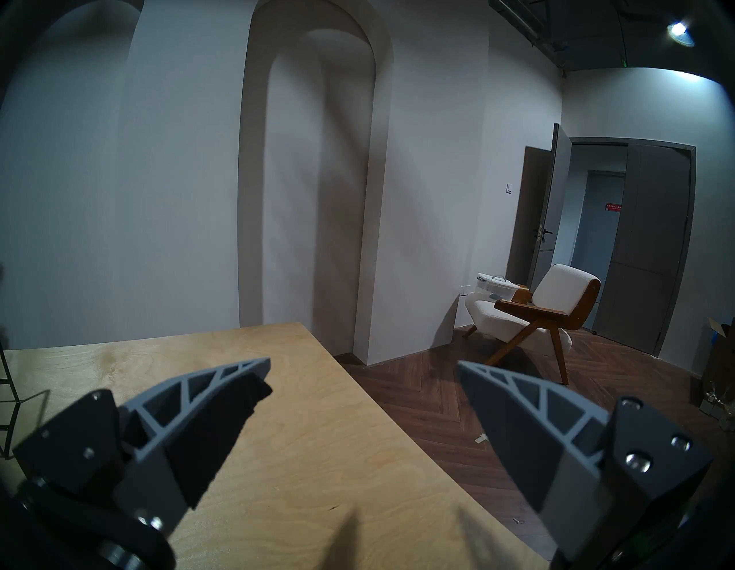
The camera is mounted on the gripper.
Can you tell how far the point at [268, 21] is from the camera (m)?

About 1.180 m

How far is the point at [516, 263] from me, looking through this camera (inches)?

About 115.8 in

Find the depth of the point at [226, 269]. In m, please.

About 1.241 m

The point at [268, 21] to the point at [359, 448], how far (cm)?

About 182.4 cm

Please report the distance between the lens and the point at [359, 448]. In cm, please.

About 29.1 cm

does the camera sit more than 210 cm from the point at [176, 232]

No

